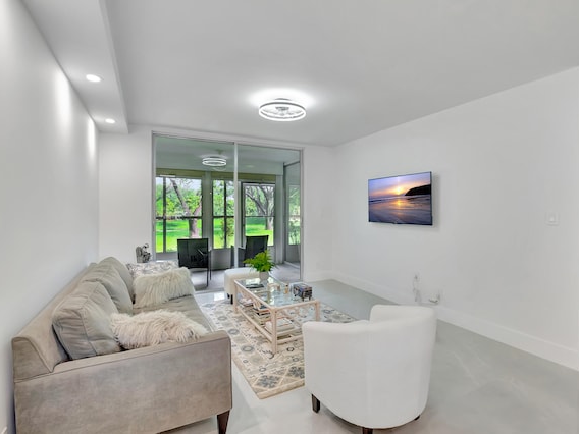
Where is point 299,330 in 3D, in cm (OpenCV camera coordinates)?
(11, 118, 310)

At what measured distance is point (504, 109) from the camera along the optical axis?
2.99 metres

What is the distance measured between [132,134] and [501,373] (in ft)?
16.8

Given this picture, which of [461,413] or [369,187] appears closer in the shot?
[461,413]

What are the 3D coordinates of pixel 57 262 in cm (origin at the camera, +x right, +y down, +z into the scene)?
(-172, 34, 229)

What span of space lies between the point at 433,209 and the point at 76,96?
405cm

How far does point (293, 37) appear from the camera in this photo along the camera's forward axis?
2125 mm

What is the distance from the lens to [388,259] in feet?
14.7

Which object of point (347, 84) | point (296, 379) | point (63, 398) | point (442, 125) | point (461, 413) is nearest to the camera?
point (63, 398)

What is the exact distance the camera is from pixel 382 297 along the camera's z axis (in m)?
4.53

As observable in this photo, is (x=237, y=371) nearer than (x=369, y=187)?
Yes

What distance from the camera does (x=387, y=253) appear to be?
4.50m

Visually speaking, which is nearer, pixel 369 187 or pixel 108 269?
pixel 108 269

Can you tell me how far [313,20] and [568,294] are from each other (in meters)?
3.06

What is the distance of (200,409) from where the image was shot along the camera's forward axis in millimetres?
1756

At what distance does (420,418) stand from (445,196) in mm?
2541

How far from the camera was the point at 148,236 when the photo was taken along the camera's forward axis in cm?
446

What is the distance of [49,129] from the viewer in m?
2.09

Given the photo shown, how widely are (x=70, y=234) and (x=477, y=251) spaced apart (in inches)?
159

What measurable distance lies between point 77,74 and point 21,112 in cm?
100

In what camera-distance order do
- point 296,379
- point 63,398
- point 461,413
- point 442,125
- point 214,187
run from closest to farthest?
1. point 63,398
2. point 461,413
3. point 296,379
4. point 442,125
5. point 214,187

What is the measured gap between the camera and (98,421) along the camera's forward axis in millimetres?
1538

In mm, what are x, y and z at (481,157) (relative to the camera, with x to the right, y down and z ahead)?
(2115, -655, 3204)
